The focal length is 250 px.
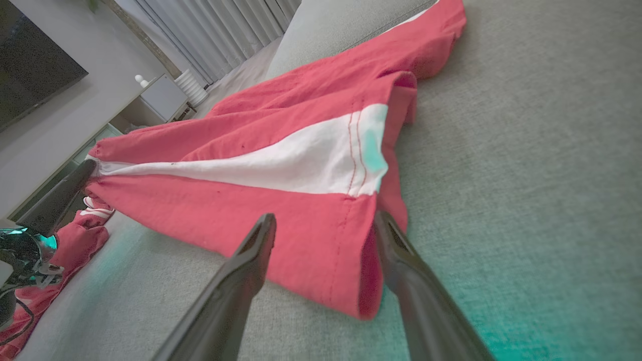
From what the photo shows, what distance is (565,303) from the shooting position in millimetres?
75

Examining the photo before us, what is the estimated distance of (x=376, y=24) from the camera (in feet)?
1.482

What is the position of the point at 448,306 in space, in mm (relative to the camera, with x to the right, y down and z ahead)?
(33, 28, 64)

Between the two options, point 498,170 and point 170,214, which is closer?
point 498,170

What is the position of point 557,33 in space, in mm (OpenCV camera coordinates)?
(139, -98, 137)

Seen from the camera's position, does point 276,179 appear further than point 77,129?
No

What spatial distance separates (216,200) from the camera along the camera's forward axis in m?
0.177

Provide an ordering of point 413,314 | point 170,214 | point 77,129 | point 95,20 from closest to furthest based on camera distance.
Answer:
1. point 413,314
2. point 170,214
3. point 77,129
4. point 95,20

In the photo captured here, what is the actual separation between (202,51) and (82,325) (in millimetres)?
3954

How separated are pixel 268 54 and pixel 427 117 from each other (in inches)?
121.67

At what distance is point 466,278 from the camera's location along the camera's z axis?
0.092 meters

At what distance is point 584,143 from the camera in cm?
9.5

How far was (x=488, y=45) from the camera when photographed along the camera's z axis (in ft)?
0.528

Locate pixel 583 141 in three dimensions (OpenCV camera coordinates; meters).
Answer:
(0.107, -0.024, 0.096)

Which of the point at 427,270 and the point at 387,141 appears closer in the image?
the point at 427,270

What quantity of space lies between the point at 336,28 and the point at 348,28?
0.033 m

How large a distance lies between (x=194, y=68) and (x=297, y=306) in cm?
419.6

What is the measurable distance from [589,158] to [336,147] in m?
0.105

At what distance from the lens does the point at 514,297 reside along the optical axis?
82mm

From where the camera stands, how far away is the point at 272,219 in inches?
4.04

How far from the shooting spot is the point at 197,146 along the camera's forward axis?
220mm

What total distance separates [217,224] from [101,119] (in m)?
2.883

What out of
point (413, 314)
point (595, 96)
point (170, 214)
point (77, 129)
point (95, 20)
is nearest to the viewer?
point (413, 314)
